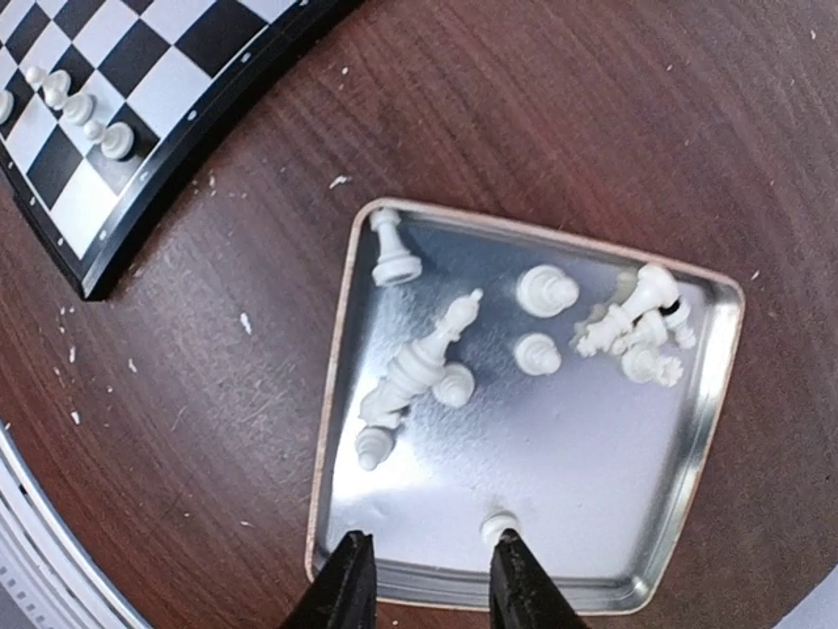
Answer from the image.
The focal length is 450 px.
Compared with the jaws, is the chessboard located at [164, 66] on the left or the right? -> Left
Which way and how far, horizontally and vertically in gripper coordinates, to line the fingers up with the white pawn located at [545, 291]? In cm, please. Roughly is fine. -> 4 cm right; 3 cm up
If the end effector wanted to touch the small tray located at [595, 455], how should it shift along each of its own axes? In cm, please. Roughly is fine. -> 7 cm right; 4 cm down; 7 cm forward
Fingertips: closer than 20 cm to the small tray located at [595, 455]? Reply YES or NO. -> YES
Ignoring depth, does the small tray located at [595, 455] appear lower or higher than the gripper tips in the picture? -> Higher
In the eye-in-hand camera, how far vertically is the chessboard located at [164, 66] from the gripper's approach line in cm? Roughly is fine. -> 12 cm up
